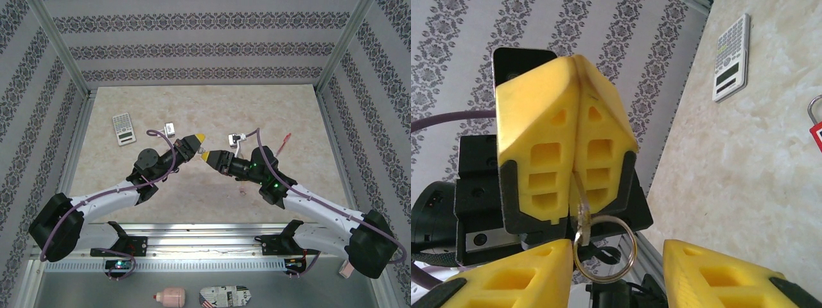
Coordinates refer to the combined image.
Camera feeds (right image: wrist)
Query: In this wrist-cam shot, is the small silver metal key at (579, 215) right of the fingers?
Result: No
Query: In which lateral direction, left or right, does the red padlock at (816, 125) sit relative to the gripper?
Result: Right
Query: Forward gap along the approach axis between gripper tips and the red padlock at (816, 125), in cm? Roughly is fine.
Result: 20 centimetres
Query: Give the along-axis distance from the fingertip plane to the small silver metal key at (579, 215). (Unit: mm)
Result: 9 millimetres
